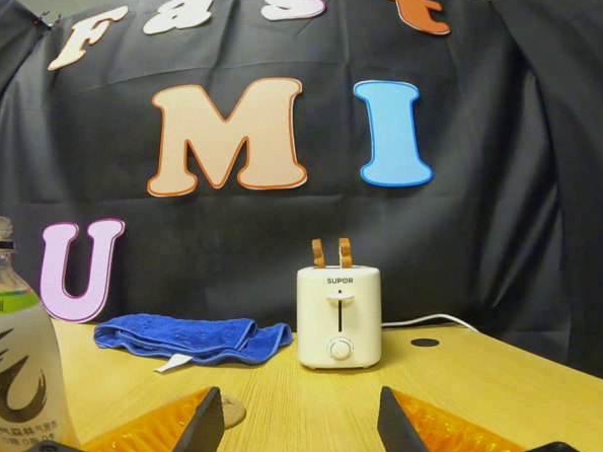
Depth check: is point (317,352) in front of point (468,221) from the camera's point of view?
Answer: yes
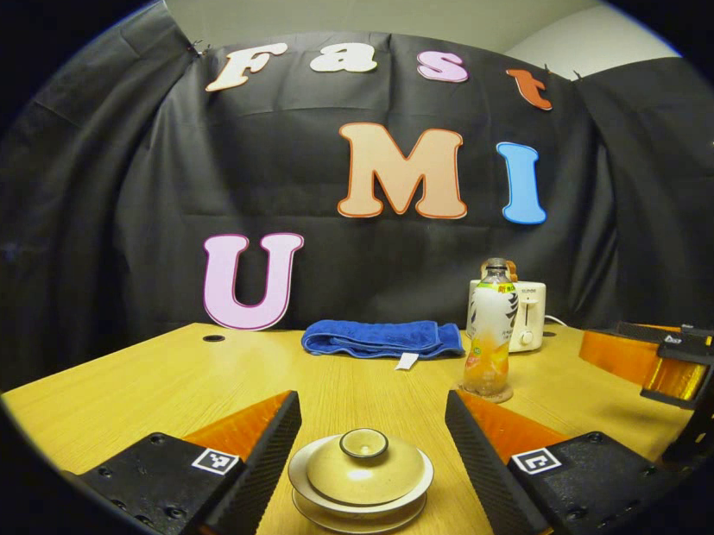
Depth check: is point (331,351) in front of point (462,83) from the camera's point of view?
Answer: yes
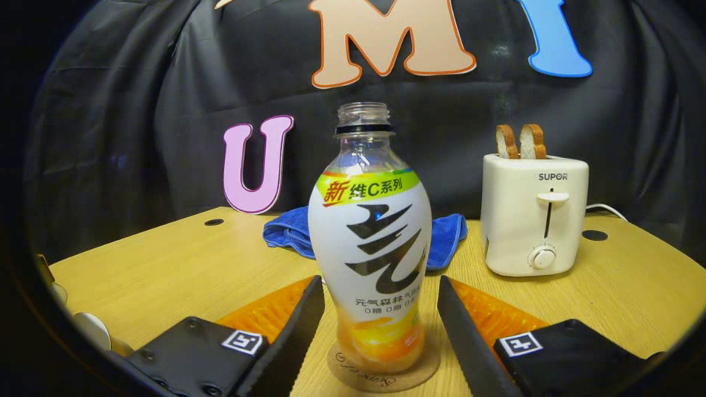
Depth check: is point (359,6) in front of point (337,302) from the camera's point of view?
Answer: no
